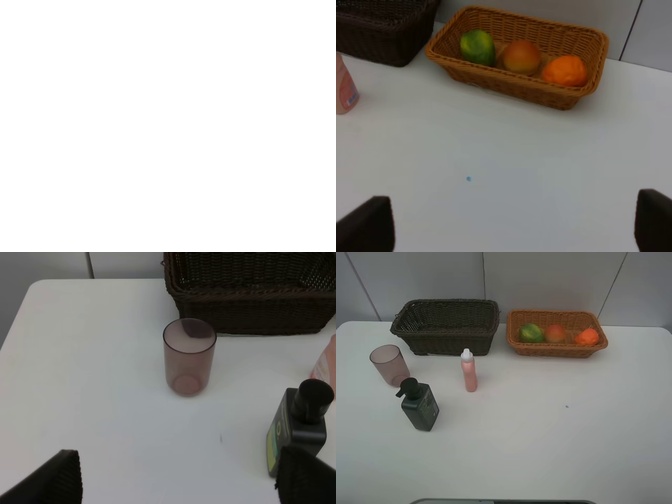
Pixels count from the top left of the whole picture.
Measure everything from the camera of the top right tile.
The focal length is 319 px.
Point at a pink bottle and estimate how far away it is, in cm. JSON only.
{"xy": [344, 86], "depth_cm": 47.8}
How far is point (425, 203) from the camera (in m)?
0.408
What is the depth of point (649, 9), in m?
0.538
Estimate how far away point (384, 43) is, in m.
0.535
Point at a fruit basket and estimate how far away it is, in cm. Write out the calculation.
Location: (517, 88)
Endpoints: (436, 34), (601, 75)
Size in the image = sqrt((601 - 436)**2 + (75 - 34)**2) = 170 px
Real size ~ 28.1 cm
Depth = focal length * real size / size in the image = 319 * 28.1 / 170 = 52.7 cm
